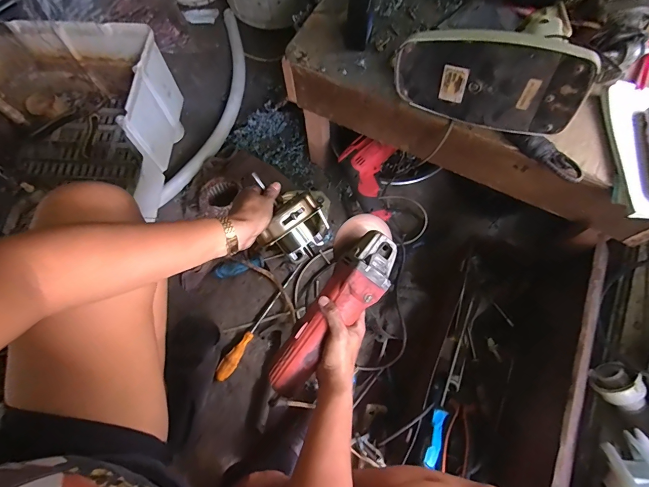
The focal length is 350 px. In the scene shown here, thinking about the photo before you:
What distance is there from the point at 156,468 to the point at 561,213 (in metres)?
0.669

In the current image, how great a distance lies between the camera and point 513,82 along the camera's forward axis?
0.427 m

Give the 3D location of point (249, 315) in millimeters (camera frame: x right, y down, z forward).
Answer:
(-162, 157, 749)

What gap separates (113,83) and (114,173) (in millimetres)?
237

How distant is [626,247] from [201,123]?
0.986m

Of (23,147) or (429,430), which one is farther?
(23,147)

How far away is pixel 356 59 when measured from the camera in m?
0.565

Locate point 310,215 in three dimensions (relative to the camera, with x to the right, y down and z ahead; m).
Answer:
(-0.021, -0.041, 0.509)

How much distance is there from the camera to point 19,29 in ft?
2.368

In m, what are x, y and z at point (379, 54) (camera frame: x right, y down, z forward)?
(0.091, -0.312, 0.571)

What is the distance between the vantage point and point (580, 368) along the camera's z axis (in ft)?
1.504

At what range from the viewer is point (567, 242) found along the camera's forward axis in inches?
24.97

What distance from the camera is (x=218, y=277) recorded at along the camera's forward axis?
0.756 m

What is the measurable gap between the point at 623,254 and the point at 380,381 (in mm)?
470

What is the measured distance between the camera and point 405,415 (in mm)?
593

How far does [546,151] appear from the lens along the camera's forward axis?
473 mm

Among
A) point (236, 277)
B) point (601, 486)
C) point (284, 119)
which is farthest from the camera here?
point (284, 119)

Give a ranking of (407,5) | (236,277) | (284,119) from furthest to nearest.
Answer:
(284,119), (236,277), (407,5)

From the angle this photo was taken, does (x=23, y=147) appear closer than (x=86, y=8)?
Yes

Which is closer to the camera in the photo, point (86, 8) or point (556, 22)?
point (556, 22)

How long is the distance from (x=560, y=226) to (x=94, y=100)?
3.638 feet

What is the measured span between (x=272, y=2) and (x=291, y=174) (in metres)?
0.491

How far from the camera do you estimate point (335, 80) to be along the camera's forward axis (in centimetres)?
56.6
